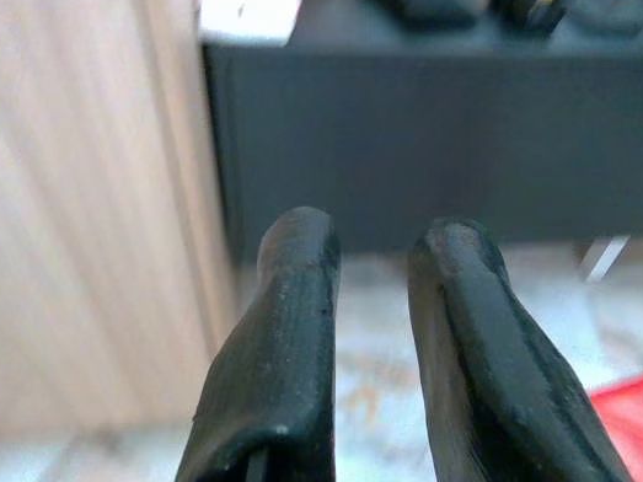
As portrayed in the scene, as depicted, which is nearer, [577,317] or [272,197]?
[272,197]

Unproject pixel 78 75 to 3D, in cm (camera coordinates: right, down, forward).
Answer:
(-15.8, -10.8, 32.6)

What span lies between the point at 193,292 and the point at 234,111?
0.20 metres

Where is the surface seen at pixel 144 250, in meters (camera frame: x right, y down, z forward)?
(-0.157, 0.008, 0.452)

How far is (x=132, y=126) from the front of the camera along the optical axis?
1.175 feet

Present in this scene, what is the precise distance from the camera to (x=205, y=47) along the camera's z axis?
19.65 inches

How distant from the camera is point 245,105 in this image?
547 mm

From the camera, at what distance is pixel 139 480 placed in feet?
2.44

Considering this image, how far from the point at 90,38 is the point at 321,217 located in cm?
28.0

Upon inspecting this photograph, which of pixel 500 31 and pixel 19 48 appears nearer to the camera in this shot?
pixel 19 48

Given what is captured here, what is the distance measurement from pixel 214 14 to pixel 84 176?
8.30 inches

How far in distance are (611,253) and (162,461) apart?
90.6 centimetres

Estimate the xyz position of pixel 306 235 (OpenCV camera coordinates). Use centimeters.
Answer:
(-0.3, -0.1, 9.2)

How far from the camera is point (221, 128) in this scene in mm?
562

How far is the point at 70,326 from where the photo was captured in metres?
0.52

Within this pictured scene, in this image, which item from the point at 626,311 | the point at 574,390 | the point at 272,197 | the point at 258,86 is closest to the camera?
the point at 574,390

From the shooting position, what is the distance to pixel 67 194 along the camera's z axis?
396 mm

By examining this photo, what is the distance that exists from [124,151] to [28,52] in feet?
0.29

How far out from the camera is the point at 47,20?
0.30m

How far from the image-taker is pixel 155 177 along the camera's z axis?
394mm

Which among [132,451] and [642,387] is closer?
[642,387]

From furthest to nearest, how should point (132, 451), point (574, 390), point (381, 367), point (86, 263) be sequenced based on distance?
point (381, 367)
point (132, 451)
point (86, 263)
point (574, 390)
